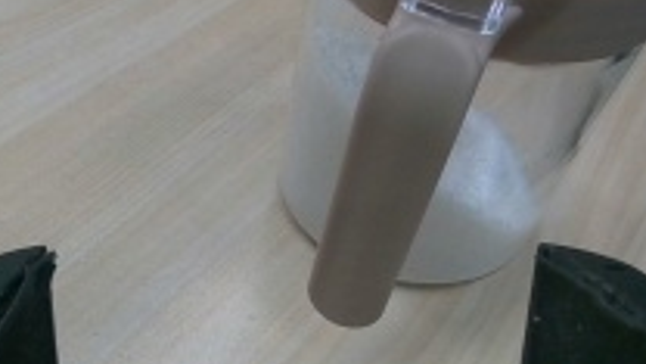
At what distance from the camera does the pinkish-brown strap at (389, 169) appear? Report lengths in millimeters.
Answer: around 126 millimeters
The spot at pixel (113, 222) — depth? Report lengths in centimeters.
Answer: around 19.0 centimeters
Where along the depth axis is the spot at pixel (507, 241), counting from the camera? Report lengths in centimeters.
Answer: around 19.3 centimeters
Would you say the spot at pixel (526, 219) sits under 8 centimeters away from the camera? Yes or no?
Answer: no
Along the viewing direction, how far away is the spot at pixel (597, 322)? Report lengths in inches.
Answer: around 3.4 inches
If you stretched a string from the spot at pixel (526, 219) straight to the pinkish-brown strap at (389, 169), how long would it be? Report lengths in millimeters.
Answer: around 80 millimeters
